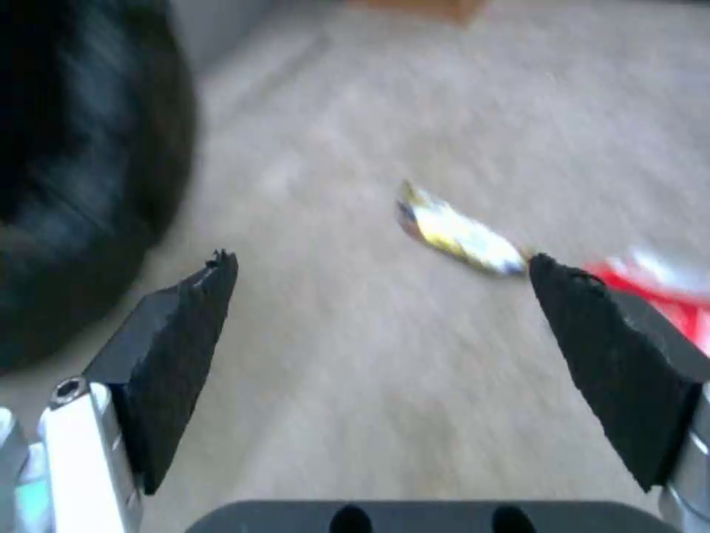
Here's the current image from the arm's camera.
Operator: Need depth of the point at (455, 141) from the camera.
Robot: approx. 64.3 cm
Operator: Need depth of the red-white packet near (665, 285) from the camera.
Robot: approx. 37.0 cm
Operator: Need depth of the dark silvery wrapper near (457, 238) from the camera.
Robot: approx. 48.2 cm
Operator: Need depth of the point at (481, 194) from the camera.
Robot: approx. 55.6 cm
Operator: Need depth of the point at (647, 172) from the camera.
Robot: approx. 55.9 cm
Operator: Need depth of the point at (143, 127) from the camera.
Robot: approx. 26.3 cm
